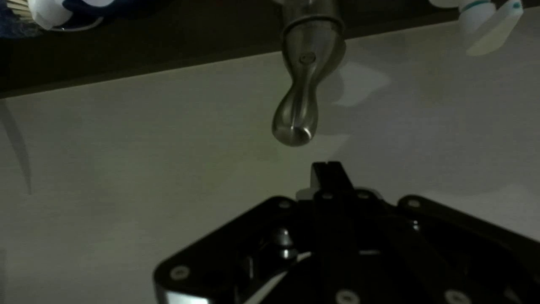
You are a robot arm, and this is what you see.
**Question:** Report the depth value at pixel (387,139).
1. 506 mm
2. 201 mm
3. 319 mm
4. 126 mm
**Answer:** 3. 319 mm

**Question:** How much distance separates the camera from pixel (506,88)?
1. 585 mm
2. 298 mm
**Answer:** 2. 298 mm

**Question:** Pixel (420,200) to pixel (128,258), how far?
1. 648 mm
2. 195 mm
3. 356 mm
**Answer:** 3. 356 mm

**Question:** Say whether pixel (49,38) sits closer to the lens than pixel (420,200) does.
1. Yes
2. No
**Answer:** 2. No

**Question:** Compute the depth of pixel (475,133) in camera coordinates.
1. 168 mm
2. 301 mm
3. 537 mm
**Answer:** 2. 301 mm

